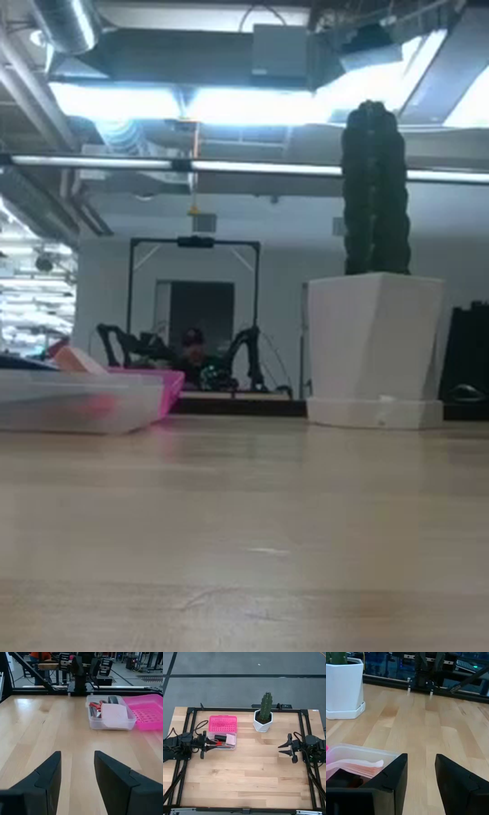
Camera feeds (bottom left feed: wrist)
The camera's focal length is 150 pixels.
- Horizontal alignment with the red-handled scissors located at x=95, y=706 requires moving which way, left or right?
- Right
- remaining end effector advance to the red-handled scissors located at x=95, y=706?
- 16.7 inches
